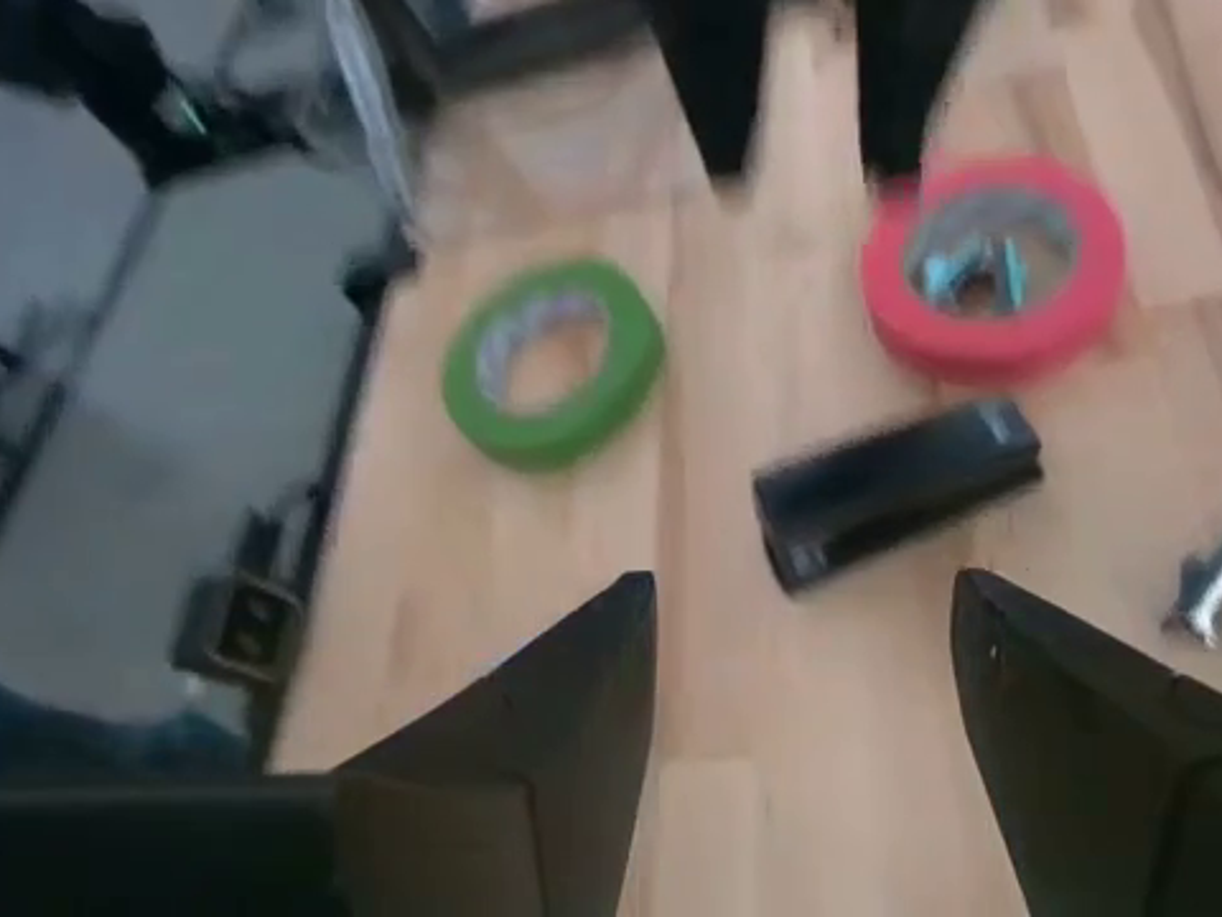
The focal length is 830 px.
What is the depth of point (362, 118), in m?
0.561
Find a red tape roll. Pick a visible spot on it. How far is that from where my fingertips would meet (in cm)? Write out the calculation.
Where the fingertips would meet: pixel (814, 603), depth ≈ 10.9 cm
Red tape roll: pixel (976, 352), depth ≈ 36.2 cm
Ahead = object depth - fingertip depth = 36.2 - 10.9 = 25.3 cm
Right of the fingertips ≈ 9.6 cm
Down from the fingertips ≈ -6.7 cm
Straight-line distance = √(ahead² + right² + down²) = √(25.3² + 9.6² + (-6.7)²) = 27.9 cm
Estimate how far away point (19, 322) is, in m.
2.354
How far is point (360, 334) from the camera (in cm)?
54.0
